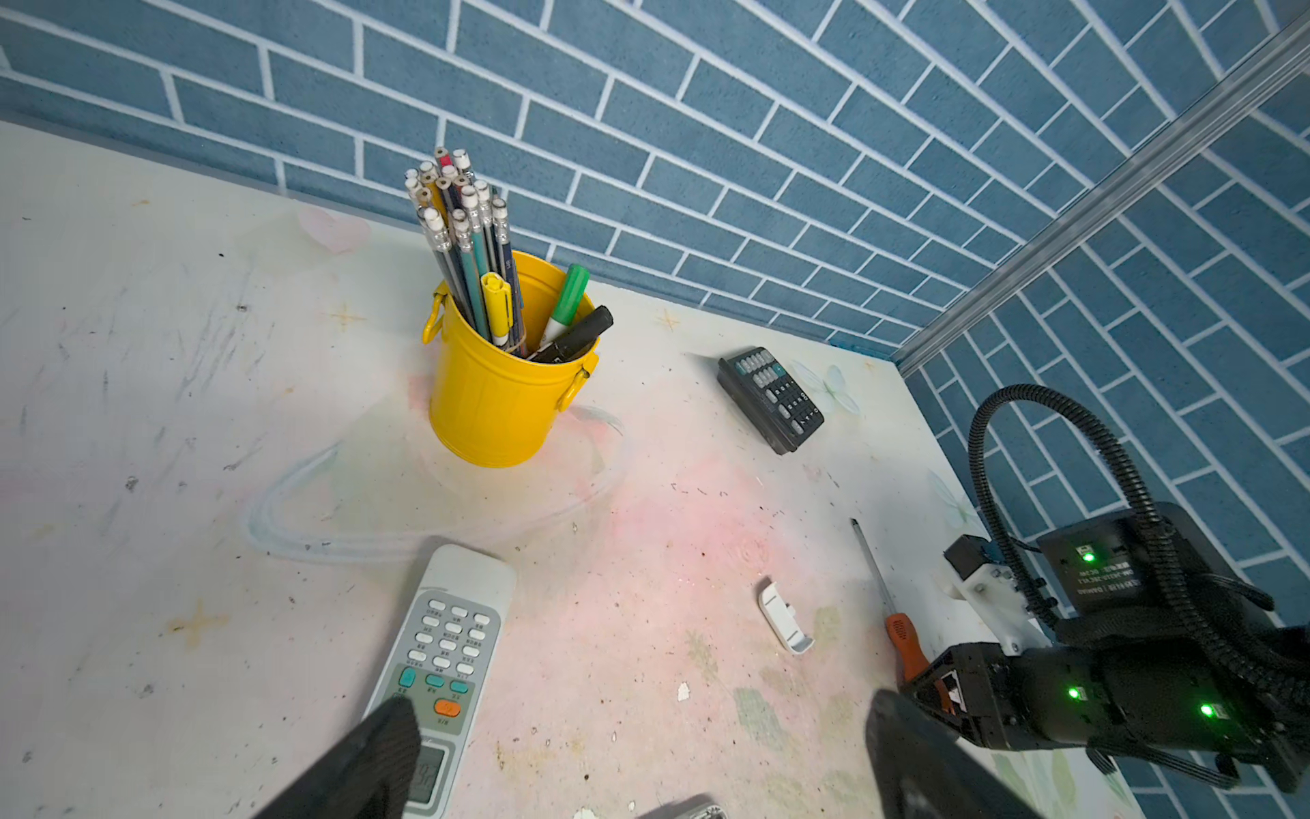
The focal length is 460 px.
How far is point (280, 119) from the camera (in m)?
0.383
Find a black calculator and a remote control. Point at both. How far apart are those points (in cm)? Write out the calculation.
Black calculator: at (757, 382), depth ~ 52.8 cm
Remote control: at (439, 661), depth ~ 26.2 cm
Difference in the image plane ~ 31.0 cm
Depth difference = 52.8 - 26.2 = 26.6 cm
Total distance = sqrt(difference in the image plane**2 + depth difference**2) = sqrt(31.0**2 + 26.6**2) = 40.8 cm
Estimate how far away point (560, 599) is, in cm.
32.8
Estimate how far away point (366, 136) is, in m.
0.406
